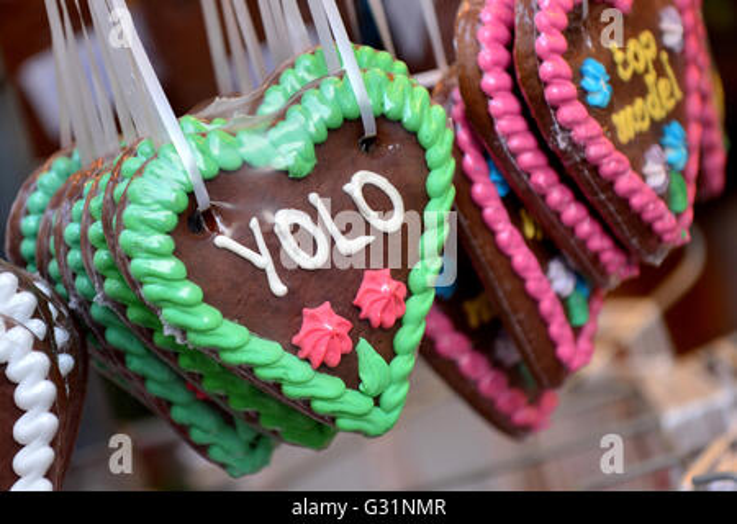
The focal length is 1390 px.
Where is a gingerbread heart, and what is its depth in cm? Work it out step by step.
Pixel: (257, 223)
Opposite edges: (212, 357), (425, 92)
Size in pixels = sqrt((425 - 212)^2 + (357 - 92)^2) = 340 px
Real size ≈ 15.0 cm
Depth = focal length * real size / size in pixels = 1390 * 15.0 / 340 = 61.3 cm
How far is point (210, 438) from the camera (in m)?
0.716
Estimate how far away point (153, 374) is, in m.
0.692
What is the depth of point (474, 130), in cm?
70.6
